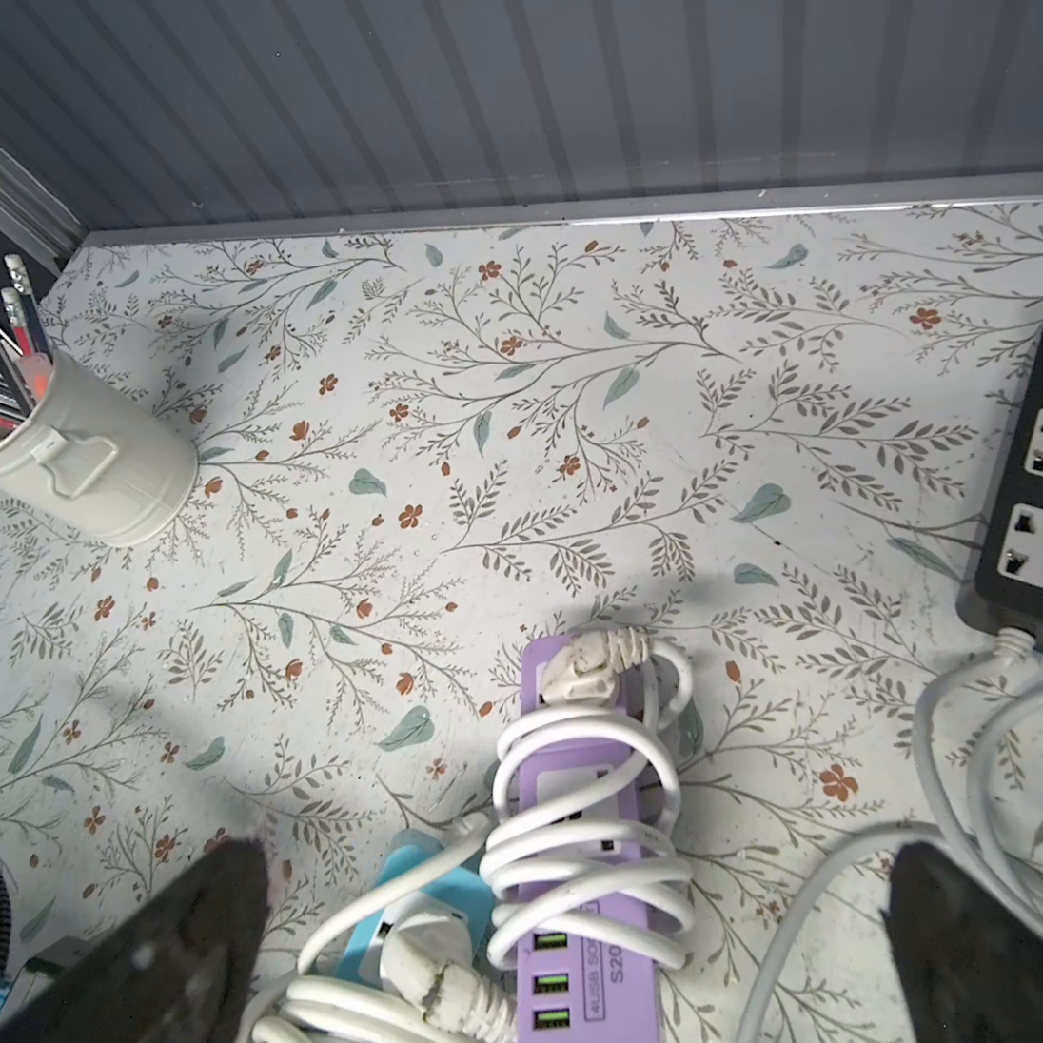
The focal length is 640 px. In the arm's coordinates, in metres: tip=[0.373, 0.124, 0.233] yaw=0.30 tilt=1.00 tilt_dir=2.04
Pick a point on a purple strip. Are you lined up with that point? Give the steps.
Purple strip: at (587, 845)
Going straight down, the gripper lands at: (711, 899)
Gap right in the image ~ -0.039 m
Gap up in the image ~ 0.016 m
Image right, in the arm's axes = (cos(yaw), sin(yaw)) = (cos(0.30), sin(0.30)) = (0.955, 0.296)
Image up, in the arm's axes = (-sin(yaw), cos(yaw)) = (-0.296, 0.955)
Move = gap right * image right + gap up * image up = -0.039 * (0.955, 0.296) + 0.016 * (-0.296, 0.955) = (-0.042, 0.004) m
Target = tip + move = (0.373, 0.124) + (-0.042, 0.004) = (0.331, 0.128) m
Length of the move = sqrt((-0.042)**2 + 0.004**2) = 0.042 m
Lined up (within 0.02 m)? 0.042 >= 0.02, so no
